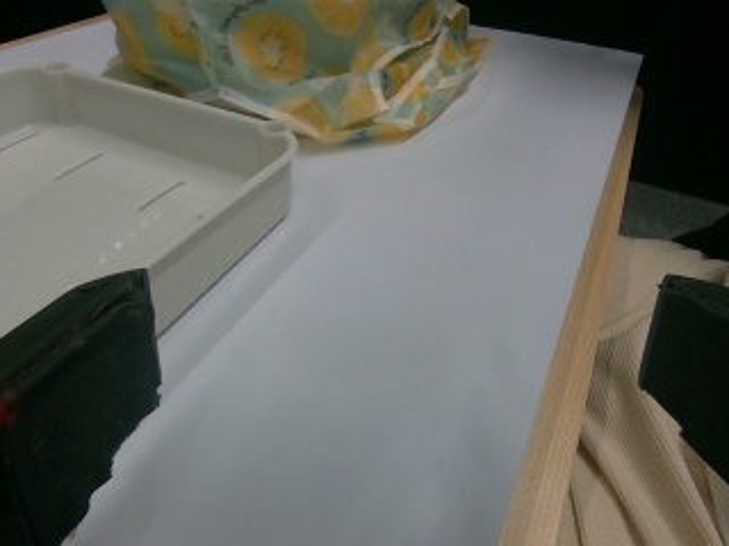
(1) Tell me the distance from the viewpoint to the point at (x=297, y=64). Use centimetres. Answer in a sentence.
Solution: The point at (x=297, y=64) is at a depth of 31.1 centimetres.
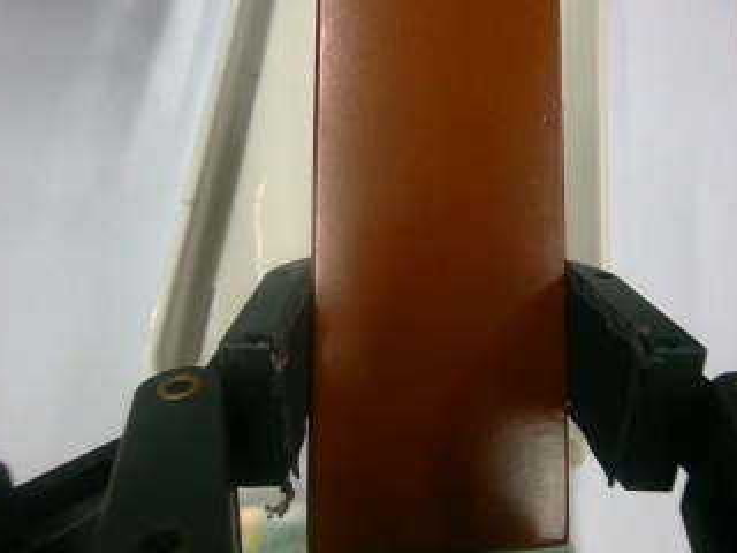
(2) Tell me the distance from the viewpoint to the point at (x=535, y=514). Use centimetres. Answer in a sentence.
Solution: The point at (x=535, y=514) is at a depth of 7.9 centimetres.
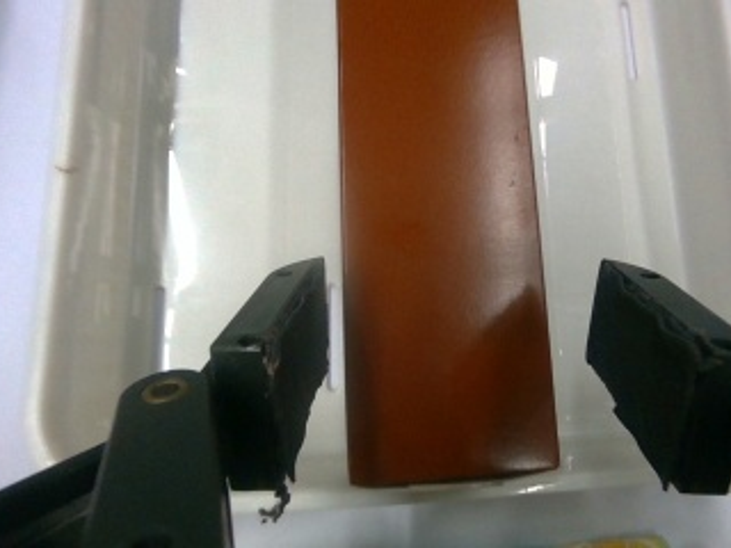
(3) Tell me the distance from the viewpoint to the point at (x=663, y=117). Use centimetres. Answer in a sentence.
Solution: The point at (x=663, y=117) is at a depth of 18.1 centimetres.
